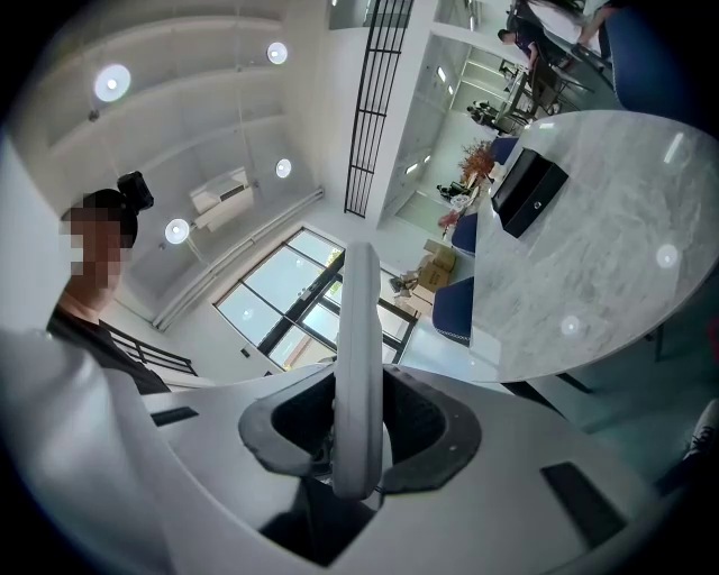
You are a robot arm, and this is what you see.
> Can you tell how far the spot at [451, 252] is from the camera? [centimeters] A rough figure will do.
361 cm
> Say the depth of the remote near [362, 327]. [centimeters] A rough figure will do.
9 cm
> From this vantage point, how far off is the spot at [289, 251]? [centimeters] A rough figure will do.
448 cm
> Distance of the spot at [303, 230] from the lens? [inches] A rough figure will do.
194 in
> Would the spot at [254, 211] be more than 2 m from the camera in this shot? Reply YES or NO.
YES
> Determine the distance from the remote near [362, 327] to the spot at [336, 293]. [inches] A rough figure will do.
158 in
